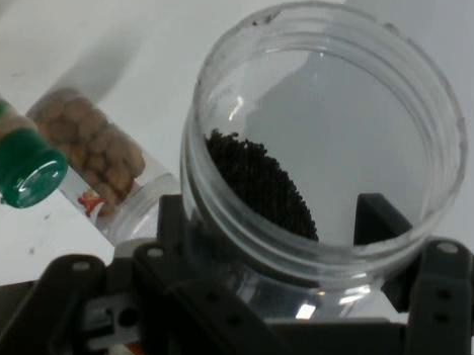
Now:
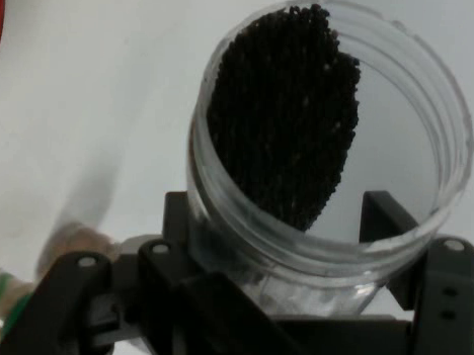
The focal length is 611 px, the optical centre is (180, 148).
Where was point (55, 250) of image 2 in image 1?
[48, 108]
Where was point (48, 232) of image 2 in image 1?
[47, 87]
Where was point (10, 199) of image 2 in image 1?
[24, 34]
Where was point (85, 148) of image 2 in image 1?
[113, 14]
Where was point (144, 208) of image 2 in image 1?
[143, 105]
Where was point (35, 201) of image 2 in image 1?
[47, 49]
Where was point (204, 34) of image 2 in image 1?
out of view
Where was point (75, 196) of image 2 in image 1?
[85, 61]
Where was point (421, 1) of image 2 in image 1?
[465, 7]
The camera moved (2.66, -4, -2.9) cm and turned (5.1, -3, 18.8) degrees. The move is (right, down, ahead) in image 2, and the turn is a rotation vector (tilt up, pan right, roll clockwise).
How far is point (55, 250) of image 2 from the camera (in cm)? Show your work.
Match in image 1: (48, 108)
Lens distortion: small
With the camera's turn undone = (48, 108) rotated by (-5.1, 3, -18.8) degrees = (84, 201)
Disparity in y = 201 - 250 = -49 px
Pixels from centre = 201 - 148 = 53 px
Depth = (focal length × move down - pixels from centre × move ahead) / disparity = (611 × (-4) - 53 × (-2.9)) / (-49) = (-2444 - (-153.7)) / (-49) = -2290.3 / (-49) = 46.7 cm
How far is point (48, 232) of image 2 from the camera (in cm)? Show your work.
Match in image 1: (47, 87)
Lens distortion: small
With the camera's turn undone = (47, 87) rotated by (-5.1, 3, -18.8) degrees = (76, 181)
Disparity in y = 181 - 232 = -51 px
Pixels from centre = 181 - 148 = 33 px
Depth = (focal length × move down - pixels from centre × move ahead) / disparity = (611 × (-4) - 33 × (-2.9)) / (-51) = (-2444 - (-95.7)) / (-51) = -2348.3 / (-51) = 46.0 cm
